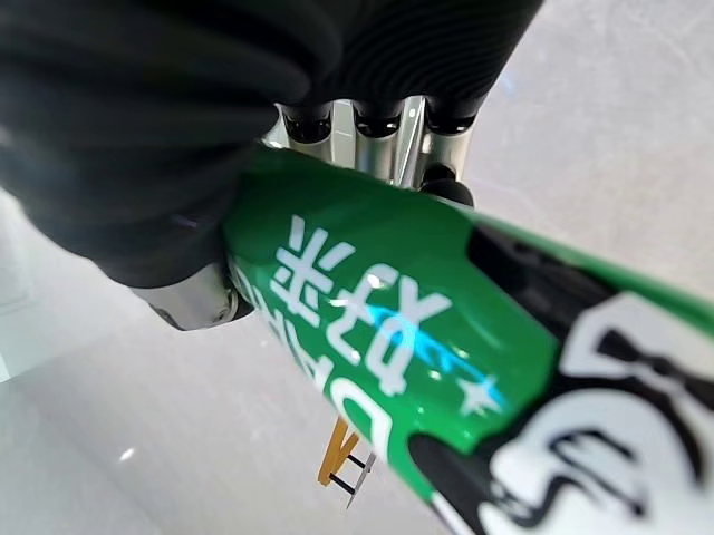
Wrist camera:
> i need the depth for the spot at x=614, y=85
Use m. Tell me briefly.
Measured from the camera, the spot at x=614, y=85 is 0.32 metres away.
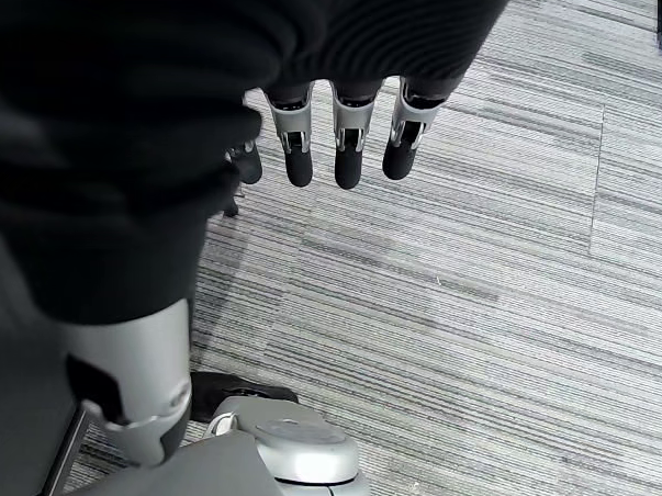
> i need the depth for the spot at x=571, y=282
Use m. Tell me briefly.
Measured from the camera, the spot at x=571, y=282 is 0.55 metres away.
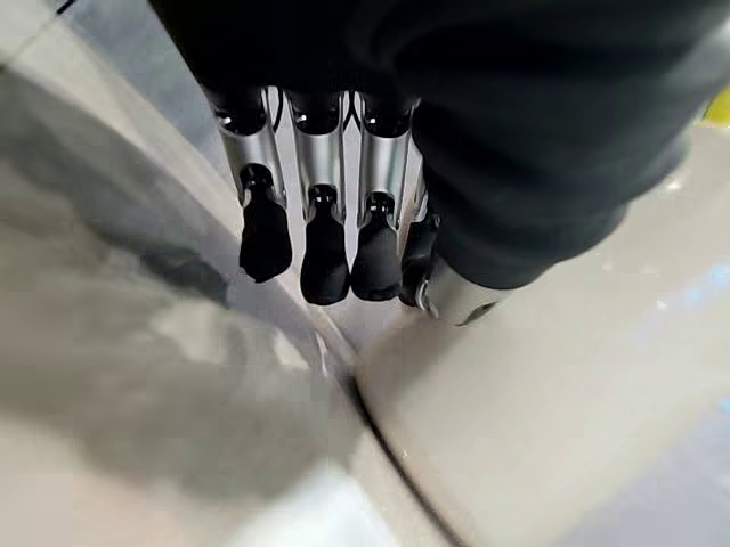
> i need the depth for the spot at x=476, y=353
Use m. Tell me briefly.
Measured from the camera, the spot at x=476, y=353 is 0.15 metres away.
